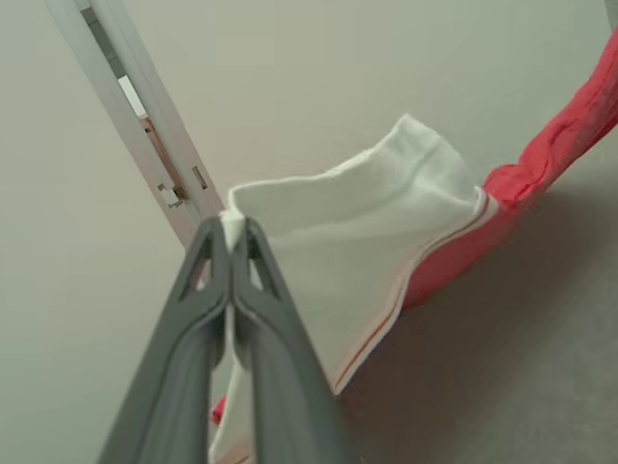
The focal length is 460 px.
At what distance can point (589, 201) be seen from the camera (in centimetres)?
44.5

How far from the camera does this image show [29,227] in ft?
1.642

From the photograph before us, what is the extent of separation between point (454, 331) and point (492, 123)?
0.659m

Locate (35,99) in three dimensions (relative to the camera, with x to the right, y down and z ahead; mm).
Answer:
(-322, -158, 487)

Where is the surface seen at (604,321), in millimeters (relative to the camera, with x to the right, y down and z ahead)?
(175, 53, 315)

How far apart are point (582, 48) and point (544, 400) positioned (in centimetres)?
98.5

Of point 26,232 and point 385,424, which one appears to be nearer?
point 385,424

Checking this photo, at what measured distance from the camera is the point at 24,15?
1.536 feet

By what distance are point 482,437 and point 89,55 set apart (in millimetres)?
544

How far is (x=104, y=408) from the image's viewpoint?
58.2 cm

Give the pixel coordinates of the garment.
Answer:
(383, 231)

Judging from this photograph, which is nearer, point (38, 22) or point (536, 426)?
point (536, 426)

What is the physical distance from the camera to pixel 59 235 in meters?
0.522

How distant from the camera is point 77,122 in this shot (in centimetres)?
51.6

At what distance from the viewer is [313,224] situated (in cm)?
14.3

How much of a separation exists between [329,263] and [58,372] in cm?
54.0

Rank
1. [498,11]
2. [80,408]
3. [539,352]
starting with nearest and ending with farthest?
[539,352]
[80,408]
[498,11]

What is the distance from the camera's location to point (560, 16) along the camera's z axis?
980 millimetres
